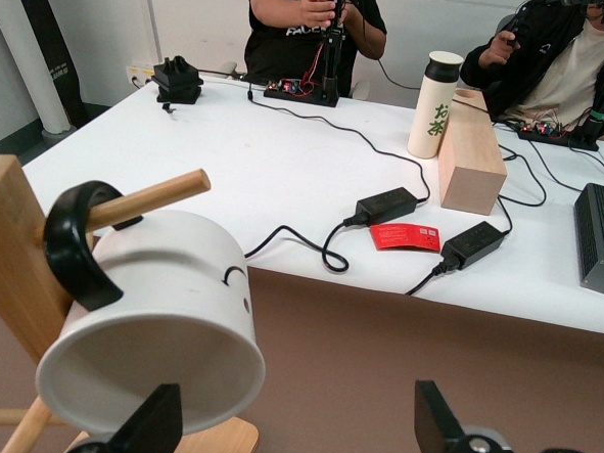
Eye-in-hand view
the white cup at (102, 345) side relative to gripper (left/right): left
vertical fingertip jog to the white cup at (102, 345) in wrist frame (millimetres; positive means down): -5
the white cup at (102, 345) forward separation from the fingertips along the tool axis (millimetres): 41
